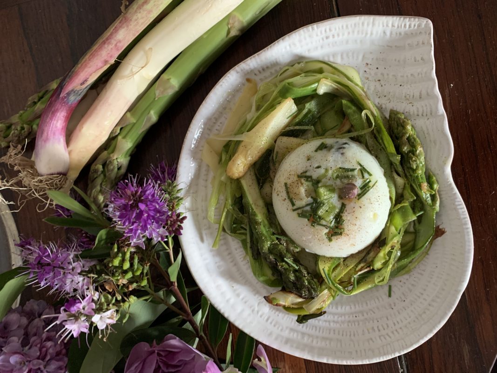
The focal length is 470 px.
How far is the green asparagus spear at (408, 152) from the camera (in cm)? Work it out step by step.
Opposite edges: (394, 110), (431, 206)
Actual size: about 6.6 cm
Size in pixels = sqrt((431 - 394)^2 + (206 - 110)^2) = 103 px
Distance from the camera = focal length * actual size / size in pixels = 470 * 6.6 / 103 = 30.1 cm
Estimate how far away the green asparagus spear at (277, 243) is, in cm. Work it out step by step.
Opposite edges: (240, 178), (309, 298)
Actual size: about 9.3 cm
Size in pixels = sqrt((309 - 240)^2 + (298 - 178)^2) = 138 px
Distance from the camera = focal length * actual size / size in pixels = 470 * 9.3 / 138 = 31.7 cm
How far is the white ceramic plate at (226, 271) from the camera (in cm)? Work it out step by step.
Opposite edges: (326, 19), (324, 363)
Actual size: about 22.9 cm
Size in pixels = sqrt((326 - 324)^2 + (363 - 19)^2) = 344 px
Distance from the camera = focal length * actual size / size in pixels = 470 * 22.9 / 344 = 31.3 cm
